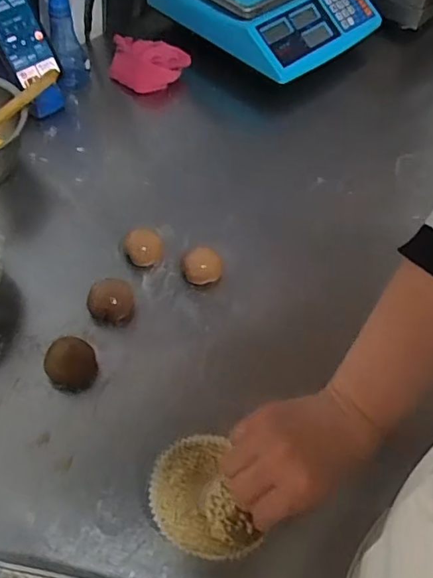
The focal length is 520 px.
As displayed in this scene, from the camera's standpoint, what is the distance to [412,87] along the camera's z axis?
968 millimetres

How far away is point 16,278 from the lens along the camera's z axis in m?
0.698

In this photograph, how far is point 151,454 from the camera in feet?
1.603

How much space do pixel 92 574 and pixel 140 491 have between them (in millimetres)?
74

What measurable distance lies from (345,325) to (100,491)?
0.311m

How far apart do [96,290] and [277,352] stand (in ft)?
0.667

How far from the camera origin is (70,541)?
433 mm

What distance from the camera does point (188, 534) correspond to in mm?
432

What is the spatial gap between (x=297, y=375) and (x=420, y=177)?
0.347 metres

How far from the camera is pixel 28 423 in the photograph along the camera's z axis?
0.487 m

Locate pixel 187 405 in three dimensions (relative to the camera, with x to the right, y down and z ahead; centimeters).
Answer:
(-2.8, 11.5, 51.6)

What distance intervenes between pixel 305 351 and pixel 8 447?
31.0 cm

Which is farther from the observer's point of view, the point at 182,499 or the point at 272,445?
the point at 182,499

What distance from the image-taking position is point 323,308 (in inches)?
23.57

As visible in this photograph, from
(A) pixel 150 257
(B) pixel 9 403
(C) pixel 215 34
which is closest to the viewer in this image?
(B) pixel 9 403

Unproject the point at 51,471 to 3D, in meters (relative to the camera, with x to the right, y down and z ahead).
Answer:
(-0.148, 0.163, 0.466)

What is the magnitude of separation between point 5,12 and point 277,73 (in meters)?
0.391

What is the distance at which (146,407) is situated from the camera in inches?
20.10

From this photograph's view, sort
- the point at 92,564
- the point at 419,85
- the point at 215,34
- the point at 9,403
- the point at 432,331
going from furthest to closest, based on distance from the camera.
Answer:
the point at 419,85, the point at 215,34, the point at 9,403, the point at 92,564, the point at 432,331

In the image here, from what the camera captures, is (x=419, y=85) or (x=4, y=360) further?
(x=419, y=85)

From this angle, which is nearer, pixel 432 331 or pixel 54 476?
pixel 432 331

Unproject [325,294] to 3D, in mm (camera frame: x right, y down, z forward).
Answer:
(126, 7, 609)

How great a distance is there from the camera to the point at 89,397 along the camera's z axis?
509mm
